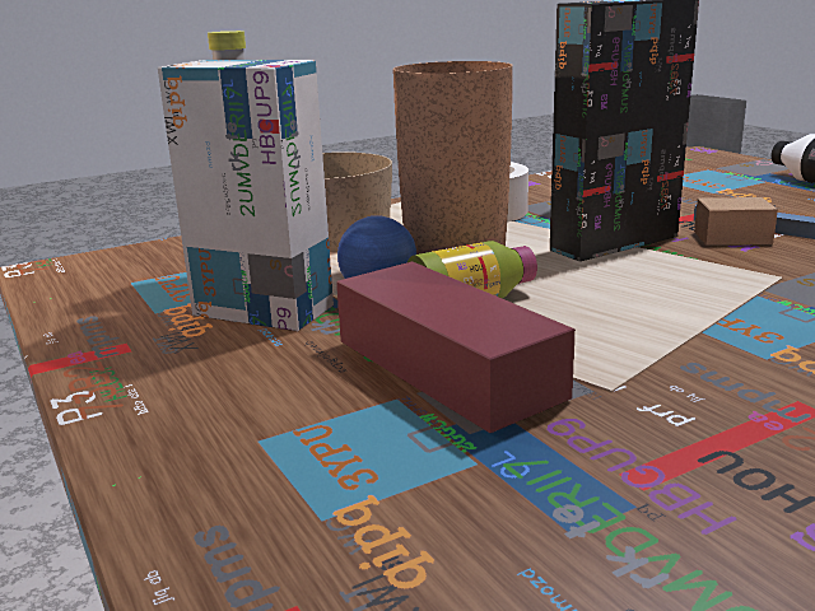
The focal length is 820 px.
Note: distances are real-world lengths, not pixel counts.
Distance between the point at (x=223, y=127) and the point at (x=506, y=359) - 27.8cm
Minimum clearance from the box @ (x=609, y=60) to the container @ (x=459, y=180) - 5.2cm
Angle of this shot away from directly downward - 68°
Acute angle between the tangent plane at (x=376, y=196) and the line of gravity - 5°
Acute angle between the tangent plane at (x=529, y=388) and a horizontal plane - 90°
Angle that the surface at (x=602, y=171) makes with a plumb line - 0°
